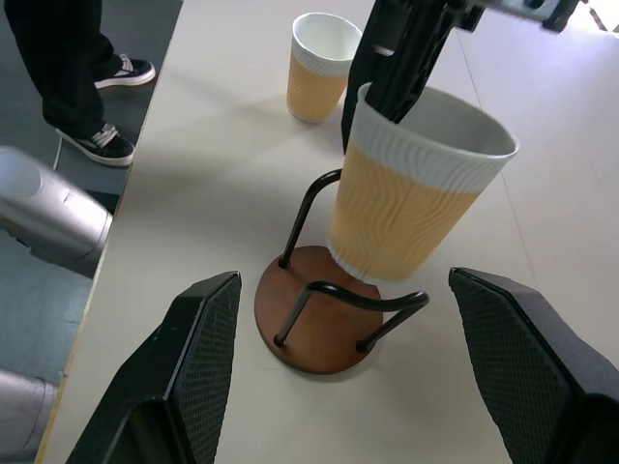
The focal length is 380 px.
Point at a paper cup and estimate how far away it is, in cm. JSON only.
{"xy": [413, 174], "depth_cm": 15.8}
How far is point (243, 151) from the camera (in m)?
0.370
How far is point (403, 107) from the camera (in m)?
0.180
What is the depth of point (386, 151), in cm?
15.7
